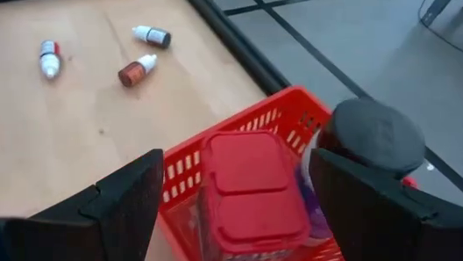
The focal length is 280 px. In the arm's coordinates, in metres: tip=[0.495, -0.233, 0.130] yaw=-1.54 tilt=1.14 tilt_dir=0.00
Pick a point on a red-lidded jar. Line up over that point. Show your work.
Red-lidded jar: at (249, 187)
Where the gripper would land: (225, 205)
Error right in the picture ≈ 0.012 m
Error up in the picture ≈ 0.010 m
Picture right, in the arm's axes = (cos(yaw), sin(yaw)) = (cos(-1.54), sin(-1.54)) = (0.031, -1.000)
Picture up, in the arm's axes = (-sin(yaw), cos(yaw)) = (1.000, 0.031)
Move = error right · picture right + error up · picture up = 0.012 · (0.031, -1.000) + 0.010 · (1.000, 0.031) = (0.010, -0.012) m
Goal = tip + move = (0.495, -0.233) + (0.010, -0.012) = (0.505, -0.245) m
Distance to move = √(0.010² + (-0.012)²) = 0.016 m
Lined up before moving (within 0.02 m)? 0.016 < 0.02, so yes
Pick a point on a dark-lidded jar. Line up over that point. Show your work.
Dark-lidded jar: at (373, 134)
Where the gripper would land: (225, 205)
Error right in the picture ≈ 0.069 m
Error up in the picture ≈ 0.023 m
Picture right, in the arm's axes = (cos(yaw), sin(yaw)) = (cos(-1.54), sin(-1.54)) = (0.031, -1.000)
Picture up, in the arm's axes = (-sin(yaw), cos(yaw)) = (1.000, 0.031)
Move = error right · picture right + error up · picture up = 0.069 · (0.031, -1.000) + 0.023 · (1.000, 0.031) = (0.025, -0.068) m
Goal = tip + move = (0.495, -0.233) + (0.025, -0.068) = (0.520, -0.301) m
Distance to move = √(0.025² + (-0.068)²) = 0.072 m
Lined up before moving (within 0.02 m)? 0.072 ≥ 0.02, so no
